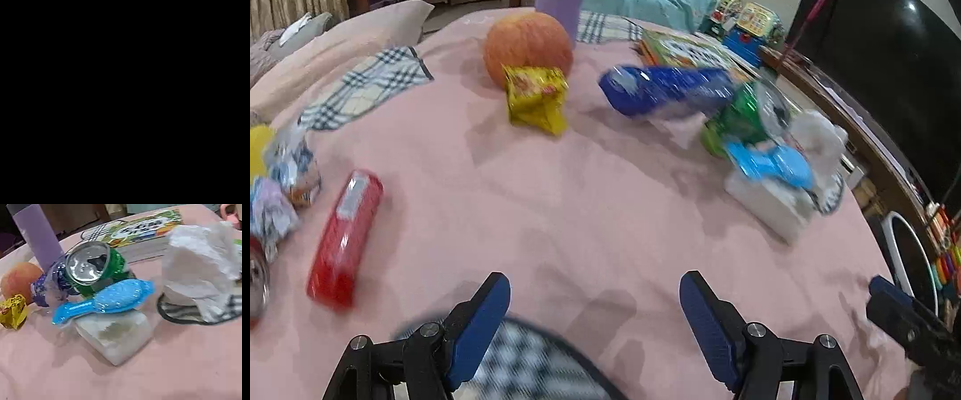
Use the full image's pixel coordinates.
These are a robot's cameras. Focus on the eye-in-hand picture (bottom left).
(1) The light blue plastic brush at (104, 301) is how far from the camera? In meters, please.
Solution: 0.212 meters
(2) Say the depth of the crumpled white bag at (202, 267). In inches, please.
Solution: 7.7 inches
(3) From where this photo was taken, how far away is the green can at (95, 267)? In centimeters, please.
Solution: 23.1 centimeters
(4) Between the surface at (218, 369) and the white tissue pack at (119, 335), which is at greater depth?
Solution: the white tissue pack at (119, 335)
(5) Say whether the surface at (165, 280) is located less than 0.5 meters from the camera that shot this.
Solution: yes
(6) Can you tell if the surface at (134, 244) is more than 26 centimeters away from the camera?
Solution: yes
